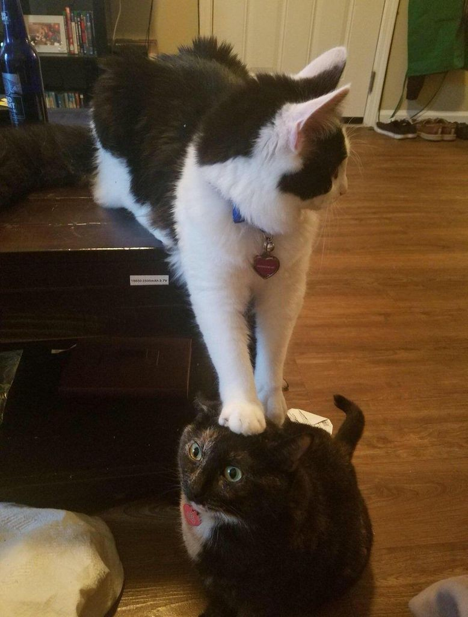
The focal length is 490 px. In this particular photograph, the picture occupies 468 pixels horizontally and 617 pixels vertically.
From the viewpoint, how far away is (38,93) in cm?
121

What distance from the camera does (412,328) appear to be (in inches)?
69.6

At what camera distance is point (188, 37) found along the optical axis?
3402 millimetres

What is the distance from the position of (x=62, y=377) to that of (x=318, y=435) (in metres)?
0.64

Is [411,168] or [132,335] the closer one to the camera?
[132,335]

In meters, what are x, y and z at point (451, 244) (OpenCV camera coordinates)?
(1.02, -0.30, 2.29)

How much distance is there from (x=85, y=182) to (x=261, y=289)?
560mm

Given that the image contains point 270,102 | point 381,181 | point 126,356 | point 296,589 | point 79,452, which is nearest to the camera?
point 270,102

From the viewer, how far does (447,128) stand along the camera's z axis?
3.61 meters

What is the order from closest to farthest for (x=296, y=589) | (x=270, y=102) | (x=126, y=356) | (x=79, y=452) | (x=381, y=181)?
(x=270, y=102)
(x=296, y=589)
(x=79, y=452)
(x=126, y=356)
(x=381, y=181)

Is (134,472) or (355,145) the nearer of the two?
(134,472)

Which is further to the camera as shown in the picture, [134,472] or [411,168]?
[411,168]

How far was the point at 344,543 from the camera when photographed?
2.97 ft

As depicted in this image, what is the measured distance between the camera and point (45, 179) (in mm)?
1132

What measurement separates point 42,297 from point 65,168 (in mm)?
363

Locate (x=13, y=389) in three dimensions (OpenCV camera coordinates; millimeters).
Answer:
(-538, 197, 1194)

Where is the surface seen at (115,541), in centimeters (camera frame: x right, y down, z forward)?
(-26, 52, 109)

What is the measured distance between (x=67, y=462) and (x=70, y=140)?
0.73m

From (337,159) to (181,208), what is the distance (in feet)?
0.95

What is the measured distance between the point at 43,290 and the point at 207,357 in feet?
1.63

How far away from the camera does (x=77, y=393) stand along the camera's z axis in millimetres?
1178

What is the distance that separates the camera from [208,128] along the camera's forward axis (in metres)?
0.80

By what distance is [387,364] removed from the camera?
1.59 metres
